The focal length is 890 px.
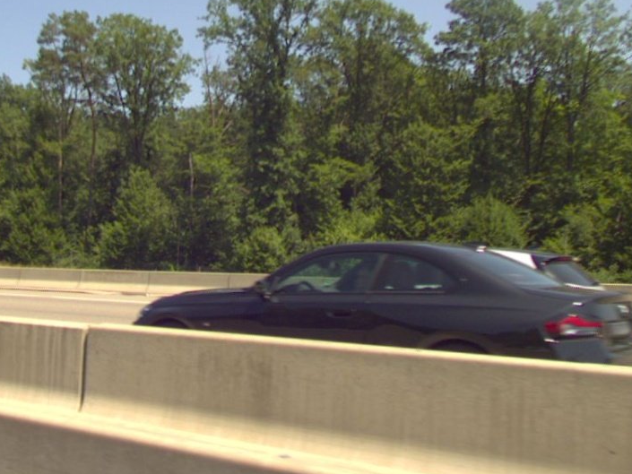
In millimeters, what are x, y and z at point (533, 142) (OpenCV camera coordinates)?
(15867, -6955, 71103)

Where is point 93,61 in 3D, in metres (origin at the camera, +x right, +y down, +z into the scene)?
(-17.13, -13.20, 67.11)

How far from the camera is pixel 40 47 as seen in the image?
229 feet

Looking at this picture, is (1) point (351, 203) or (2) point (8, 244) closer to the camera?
(1) point (351, 203)

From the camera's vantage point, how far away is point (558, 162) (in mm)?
67216

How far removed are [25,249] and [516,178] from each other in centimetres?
3615

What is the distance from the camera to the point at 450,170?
53496 millimetres

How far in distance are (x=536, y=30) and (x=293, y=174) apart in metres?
17.1

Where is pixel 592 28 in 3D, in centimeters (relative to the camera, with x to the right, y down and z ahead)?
(1695, -1283, 6037)

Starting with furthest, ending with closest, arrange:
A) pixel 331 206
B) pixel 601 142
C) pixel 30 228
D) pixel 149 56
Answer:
pixel 149 56 > pixel 30 228 > pixel 601 142 > pixel 331 206

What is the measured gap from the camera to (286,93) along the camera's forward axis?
190ft

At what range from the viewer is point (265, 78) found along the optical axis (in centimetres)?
6004

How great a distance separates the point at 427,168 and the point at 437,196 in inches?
85.7

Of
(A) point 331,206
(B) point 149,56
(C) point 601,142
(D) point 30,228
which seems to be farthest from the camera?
(B) point 149,56

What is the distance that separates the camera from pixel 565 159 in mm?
69491

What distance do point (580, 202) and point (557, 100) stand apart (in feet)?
31.8

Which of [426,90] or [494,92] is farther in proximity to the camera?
[426,90]

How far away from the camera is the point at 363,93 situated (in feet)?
206

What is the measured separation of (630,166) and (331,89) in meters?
17.8

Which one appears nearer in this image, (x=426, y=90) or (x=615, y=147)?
(x=615, y=147)

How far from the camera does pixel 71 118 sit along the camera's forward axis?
2996 inches

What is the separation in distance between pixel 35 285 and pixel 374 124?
109ft

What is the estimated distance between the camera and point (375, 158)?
62474 mm
